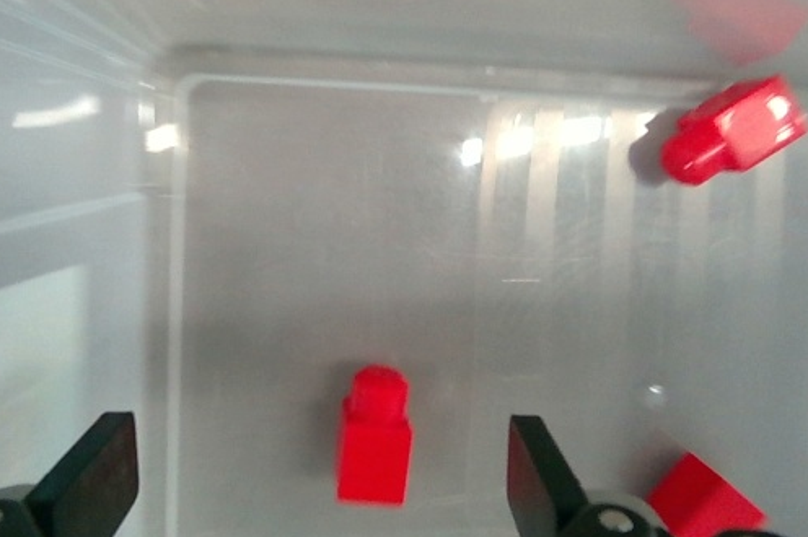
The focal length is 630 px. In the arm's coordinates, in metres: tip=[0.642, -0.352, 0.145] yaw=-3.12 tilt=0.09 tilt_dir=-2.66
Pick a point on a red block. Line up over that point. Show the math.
Red block: pixel (373, 435)
Where the gripper would land: (317, 329)
Offset right in the image ~ 0.023 m
Offset up in the image ~ -0.040 m
Image right, in the arm's axes = (cos(yaw), sin(yaw)) = (cos(-3.12), sin(-3.12)) = (-1.000, -0.022)
Image up, in the arm's axes = (-sin(yaw), cos(yaw)) = (0.022, -1.000)
Move = offset right * image right + offset up * image up = 0.023 * (-1.000, -0.022) + (-0.040) * (0.022, -1.000) = (-0.024, 0.039) m
New position = tip + move = (0.642, -0.352) + (-0.024, 0.039) = (0.618, -0.313) m
Length of the move = sqrt((-0.024)**2 + 0.039**2) = 0.046 m
Lined up to begin with (within 0.02 m)? 0.046 >= 0.02, so no
